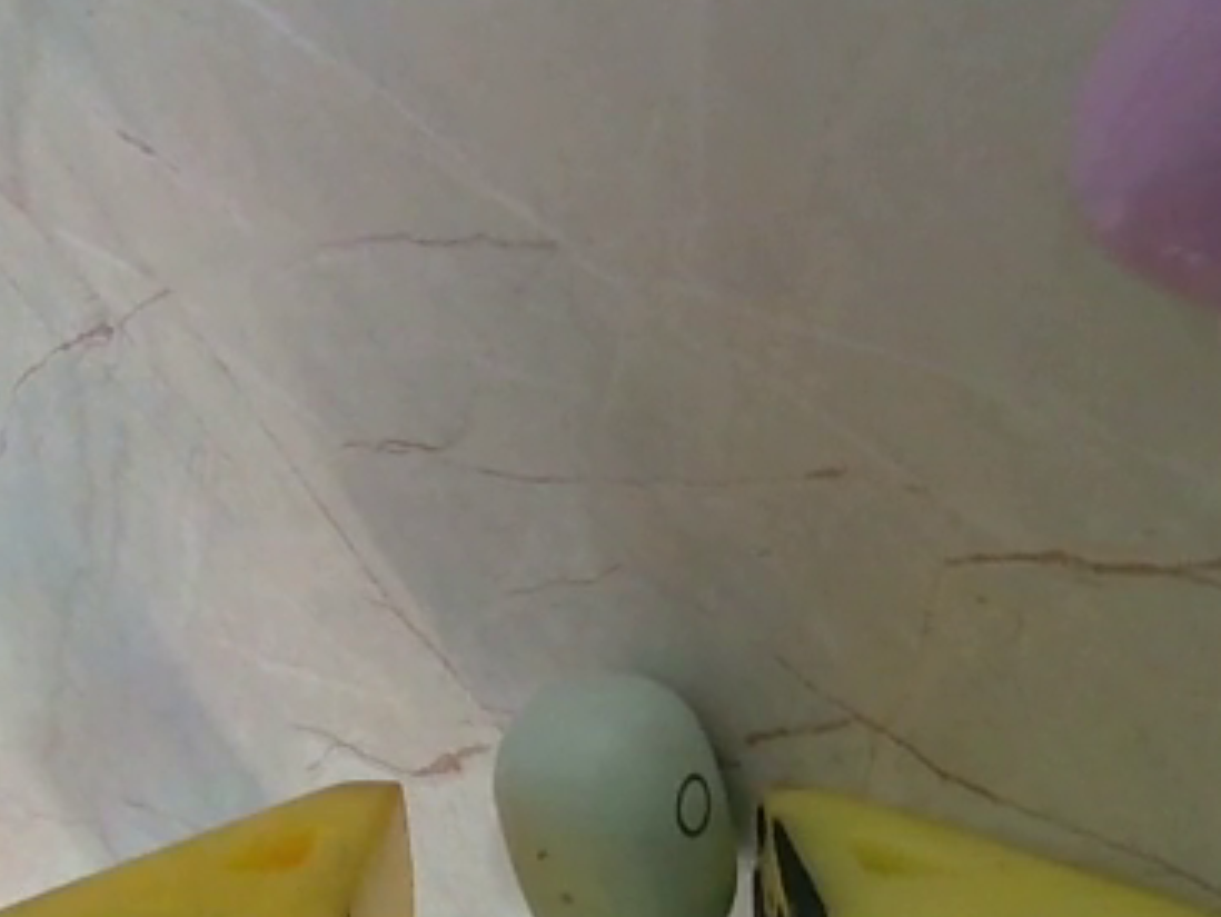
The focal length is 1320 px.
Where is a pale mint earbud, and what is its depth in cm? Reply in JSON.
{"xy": [618, 821], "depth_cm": 8.6}
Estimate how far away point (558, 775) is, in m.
0.088
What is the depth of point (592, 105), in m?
0.080
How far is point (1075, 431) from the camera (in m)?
0.067
